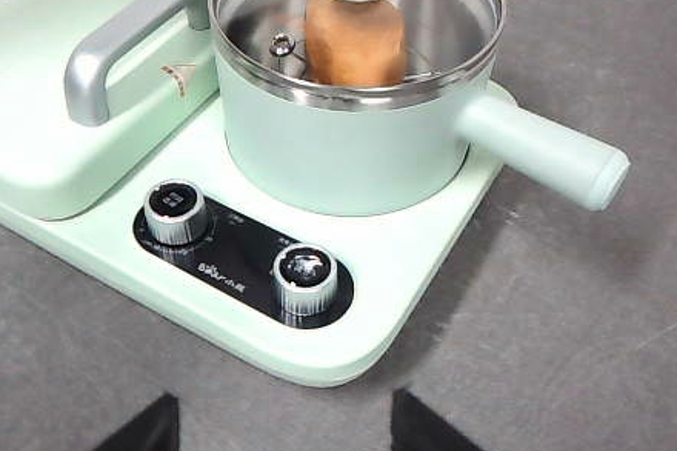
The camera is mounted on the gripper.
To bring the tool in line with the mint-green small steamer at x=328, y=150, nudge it right.
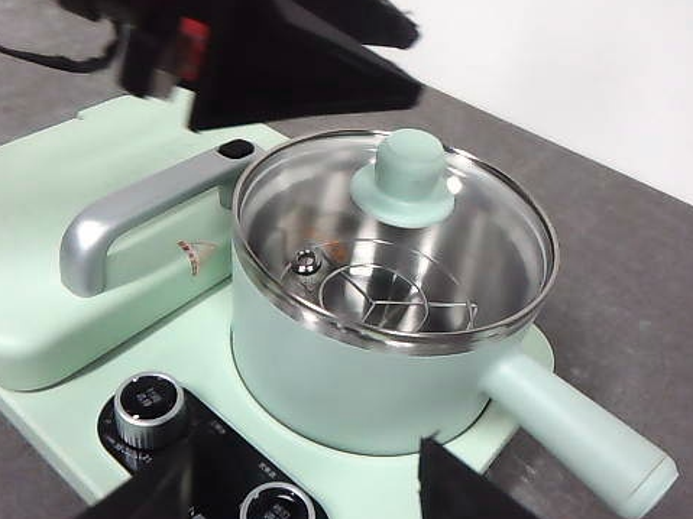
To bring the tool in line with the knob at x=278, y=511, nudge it left.
